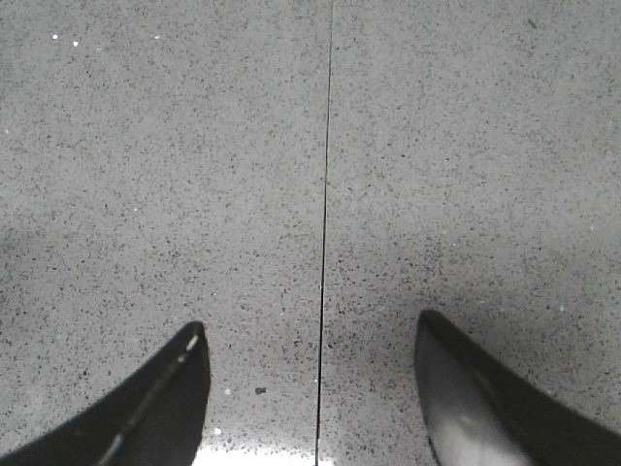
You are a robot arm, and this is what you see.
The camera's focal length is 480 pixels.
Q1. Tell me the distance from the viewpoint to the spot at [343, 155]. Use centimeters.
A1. 38.1 cm

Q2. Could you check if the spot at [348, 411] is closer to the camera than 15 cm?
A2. nope

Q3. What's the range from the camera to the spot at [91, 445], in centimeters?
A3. 6.7 cm

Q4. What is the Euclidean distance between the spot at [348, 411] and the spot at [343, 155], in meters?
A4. 0.189 m

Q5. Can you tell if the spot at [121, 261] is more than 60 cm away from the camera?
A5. nope

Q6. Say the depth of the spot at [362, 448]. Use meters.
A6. 0.313 m

